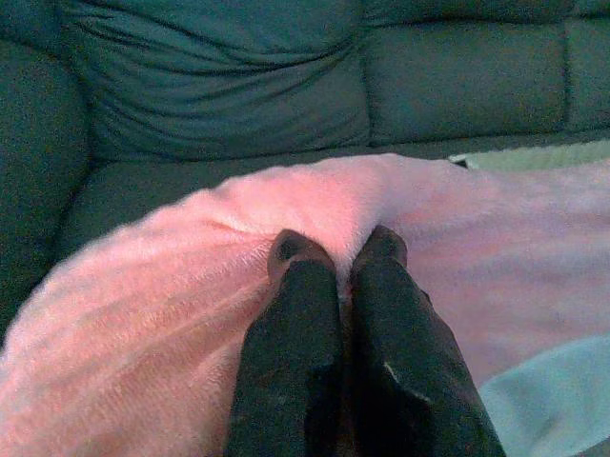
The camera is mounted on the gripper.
<question>between pixel 170,387 and pixel 293,175 which is further from camera
[A] pixel 170,387
[B] pixel 293,175</question>
<answer>B</answer>
<question>What's the z-distance of pixel 292,20 from the camera?
[A] 12 in
[B] 98 in
[C] 49 in
[D] 25 in</question>
<answer>D</answer>
<question>What's the depth of pixel 211,109 in this frame?
[A] 24 in
[B] 36 in
[C] 11 in
[D] 16 in</question>
<answer>A</answer>
